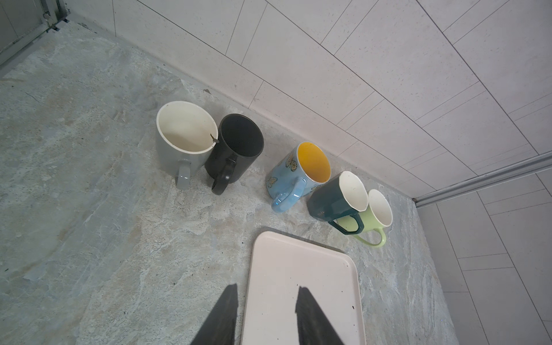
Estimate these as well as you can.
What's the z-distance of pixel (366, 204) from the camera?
0.393 m
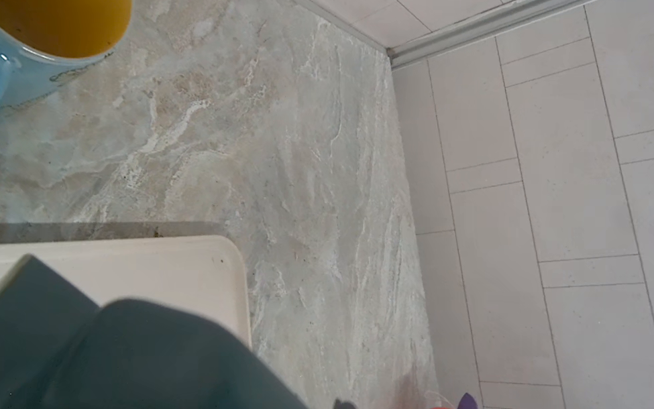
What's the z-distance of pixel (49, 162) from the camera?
0.288 m
